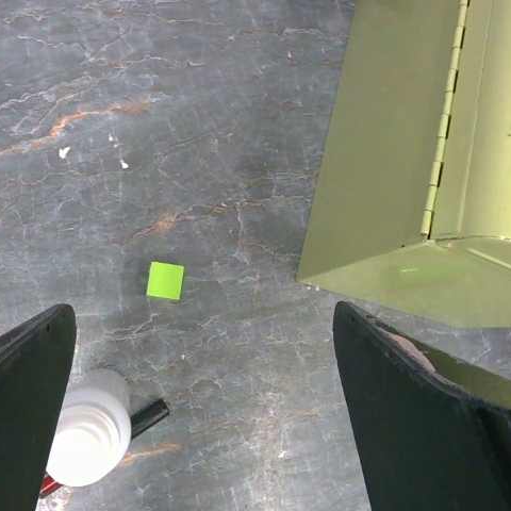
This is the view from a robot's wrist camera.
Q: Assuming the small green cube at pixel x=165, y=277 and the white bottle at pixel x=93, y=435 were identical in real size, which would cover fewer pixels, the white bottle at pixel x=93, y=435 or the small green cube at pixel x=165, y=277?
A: the small green cube
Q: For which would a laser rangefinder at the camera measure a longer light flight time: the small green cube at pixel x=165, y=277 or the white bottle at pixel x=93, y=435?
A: the small green cube
